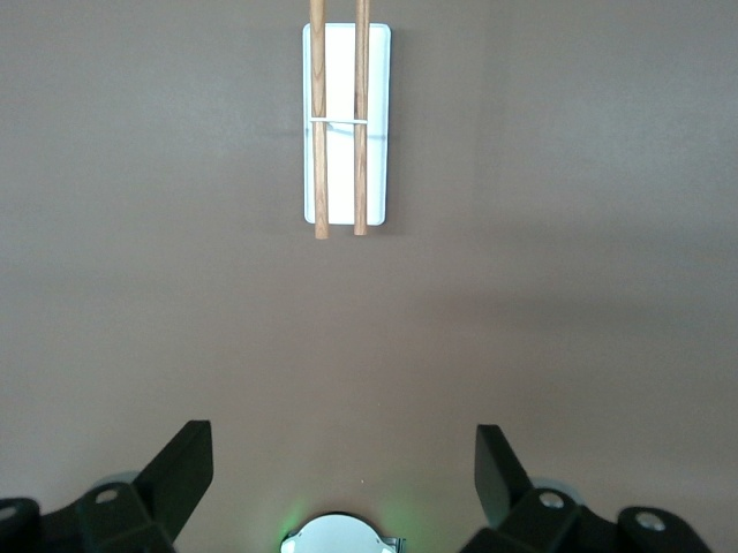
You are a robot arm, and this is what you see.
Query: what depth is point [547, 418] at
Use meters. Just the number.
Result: 0.646
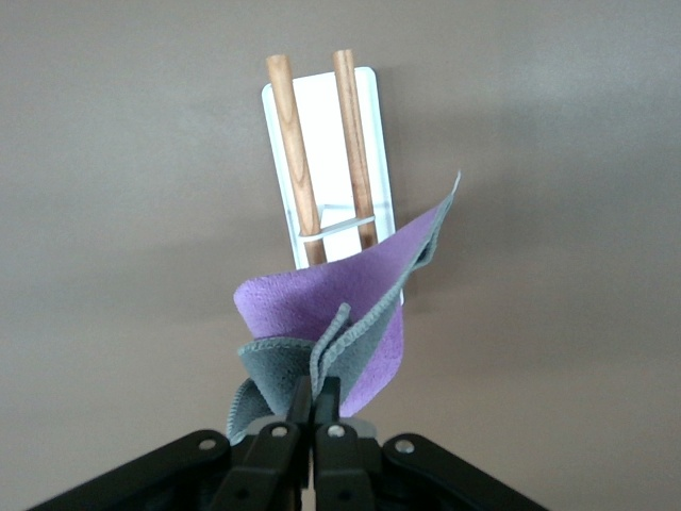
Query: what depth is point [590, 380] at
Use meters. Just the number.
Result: 0.464
